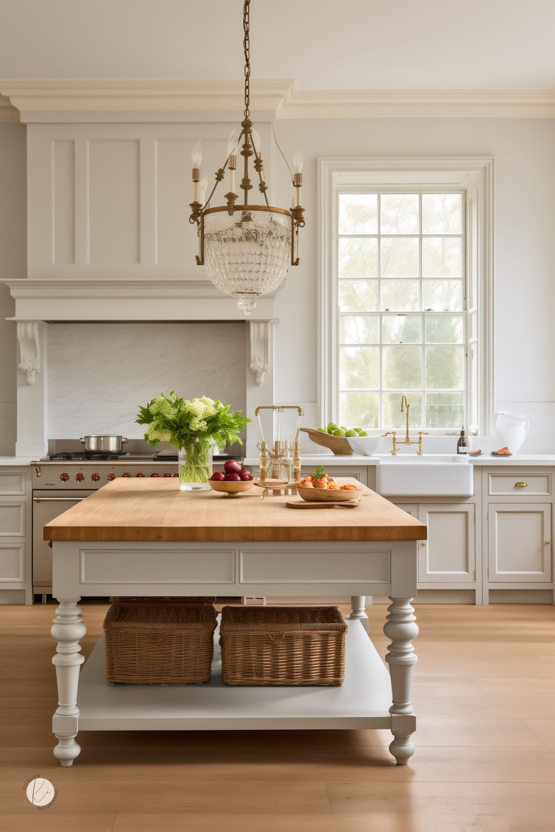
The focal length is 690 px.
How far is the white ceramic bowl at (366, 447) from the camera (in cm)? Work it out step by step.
Opposite edges: (346, 440), (384, 440)
Actual span ≈ 25.0 cm
Span in pixels = 384 − 346 = 38 px
Depth = focal length × actual span / span in pixels = 690 × 25.0 / 38 = 453.9 cm
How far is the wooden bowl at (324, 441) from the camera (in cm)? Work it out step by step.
Opposite edges: (300, 430), (349, 444)
Actual span ≈ 34.4 cm
Span in pixels = √((349 − 300)² + (444 − 430)²) = 51 px
Depth = focal length × actual span / span in pixels = 690 × 34.4 / 51 = 465.4 cm
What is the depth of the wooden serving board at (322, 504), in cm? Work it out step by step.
Opposite edges: (285, 504), (359, 503)
Actual span ≈ 29.1 cm
Span in pixels = √((359 − 285)² + (504 − 503)²) = 74 px
Depth = focal length × actual span / span in pixels = 690 × 29.1 / 74 = 271.3 cm
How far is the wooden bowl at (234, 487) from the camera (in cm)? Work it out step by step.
Opposite edges: (209, 484), (253, 485)
Actual span ≈ 19.6 cm
Span in pixels = √((253 − 209)² + (485 − 484)²) = 44 px
Depth = focal length × actual span / span in pixels = 690 × 19.6 / 44 = 307.4 cm
